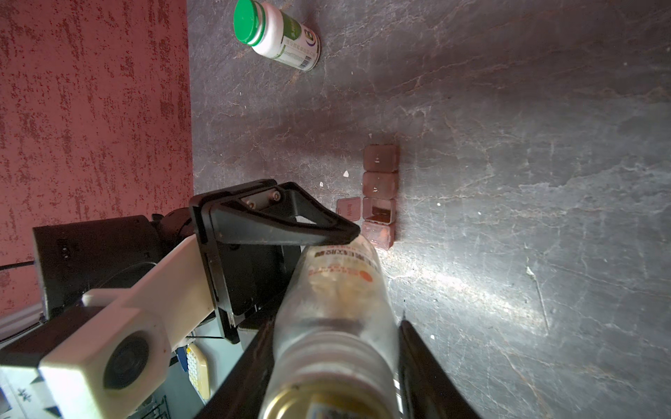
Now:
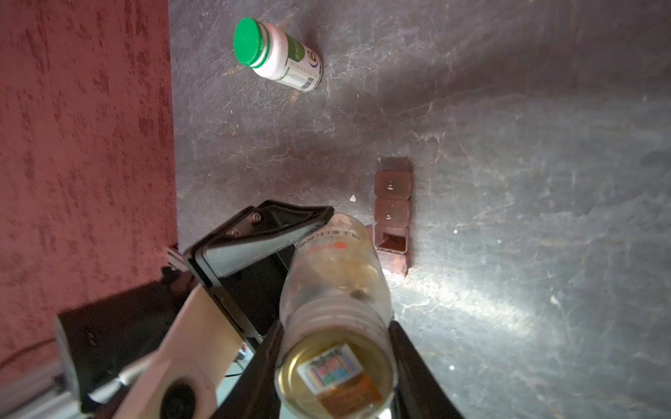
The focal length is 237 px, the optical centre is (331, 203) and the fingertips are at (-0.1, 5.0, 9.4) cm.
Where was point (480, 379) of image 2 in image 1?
[458, 348]
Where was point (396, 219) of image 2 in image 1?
[382, 191]
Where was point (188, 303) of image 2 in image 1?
[176, 251]
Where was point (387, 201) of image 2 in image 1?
[373, 175]
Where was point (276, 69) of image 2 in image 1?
[272, 47]
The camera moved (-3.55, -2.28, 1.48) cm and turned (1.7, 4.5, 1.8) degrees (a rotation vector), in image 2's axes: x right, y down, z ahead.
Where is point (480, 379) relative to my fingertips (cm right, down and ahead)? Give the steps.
Match in image 1: (458, 348)
Lens distortion: small
With the camera's turn undone = (458, 348) rotated by (-1.7, -4.5, -1.8) degrees = (441, 348)
Parallax in x = 441 − 480 = -39 px
Pixels from centre = 441 − 331 = 110 px
Depth = (focal length × move right − pixels from centre × move ahead) / parallax = (237 × (-3.55) − 110 × 1.48) / (-39) = (-841.35 − 162.8) / (-39) = -1004.15 / (-39) = 25.7 cm
Right of the camera ≈ 16.3 cm
Down from the camera ≈ 18.1 cm
From the fingertips = (right, down, depth) − fingertips = (16.3, 18.1, 25.7) − (-0.1, 5.0, 9.4) = (16.4, 13.1, 16.3) cm
Between the fingers? no
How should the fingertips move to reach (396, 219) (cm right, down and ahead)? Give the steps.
Match in image 1: (382, 191)
Lens distortion: small
With the camera's turn undone = (382, 191) rotated by (-1.7, -4.5, -1.8) degrees = (362, 197)
Parallax in x = 362 − 396 = -34 px
Pixels from centre = 362 − 331 = 31 px
Depth = (focal length × move right − pixels from centre × move ahead) / parallax = (237 × (-3.55) − 31 × 1.48) / (-34) = (-841.35 − 45.88) / (-34) = -887.23 / (-34) = 26.1 cm
Right of the camera ≈ 7.2 cm
Down from the camera ≈ 1.6 cm
From the fingertips = (right, down, depth) − fingertips = (7.2, 1.6, 26.1) − (-0.1, 5.0, 9.4) = (7.3, -3.4, 16.7) cm
Between the fingers? no
